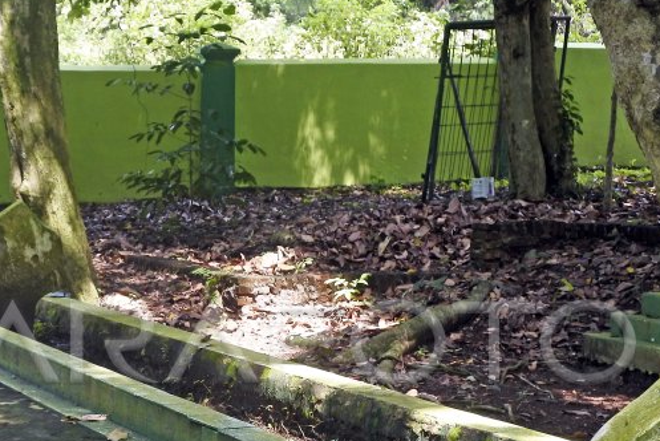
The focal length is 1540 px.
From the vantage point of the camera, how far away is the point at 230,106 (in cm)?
1873

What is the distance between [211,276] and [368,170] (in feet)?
31.3

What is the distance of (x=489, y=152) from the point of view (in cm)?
1764

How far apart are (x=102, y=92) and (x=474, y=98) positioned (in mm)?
4384

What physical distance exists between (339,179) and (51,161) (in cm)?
955

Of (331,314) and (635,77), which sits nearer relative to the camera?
(635,77)

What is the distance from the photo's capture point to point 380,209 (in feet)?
43.9

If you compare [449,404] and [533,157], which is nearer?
[449,404]

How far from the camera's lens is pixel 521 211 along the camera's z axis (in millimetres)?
12131

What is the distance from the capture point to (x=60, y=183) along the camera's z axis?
10011 millimetres

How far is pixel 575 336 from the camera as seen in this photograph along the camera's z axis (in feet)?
27.0

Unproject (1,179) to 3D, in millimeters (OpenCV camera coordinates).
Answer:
(-3973, -506, 18490)

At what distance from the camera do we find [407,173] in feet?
64.6

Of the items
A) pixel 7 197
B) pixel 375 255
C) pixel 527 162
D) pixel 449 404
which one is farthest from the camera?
pixel 7 197

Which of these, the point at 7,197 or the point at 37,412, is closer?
the point at 37,412

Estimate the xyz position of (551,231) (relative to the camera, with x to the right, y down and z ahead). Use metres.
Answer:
(1.47, 0.08, 10.50)

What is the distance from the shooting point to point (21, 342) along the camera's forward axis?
8.53m

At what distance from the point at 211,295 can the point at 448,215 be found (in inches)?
103

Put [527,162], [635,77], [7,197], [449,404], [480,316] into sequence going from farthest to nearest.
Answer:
1. [7,197]
2. [527,162]
3. [480,316]
4. [449,404]
5. [635,77]

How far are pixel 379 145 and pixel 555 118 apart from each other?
242 inches

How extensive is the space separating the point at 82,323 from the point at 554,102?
5.89 meters

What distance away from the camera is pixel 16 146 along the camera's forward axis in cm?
1003

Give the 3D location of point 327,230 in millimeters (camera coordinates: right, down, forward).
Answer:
(-24, 79, 12088)
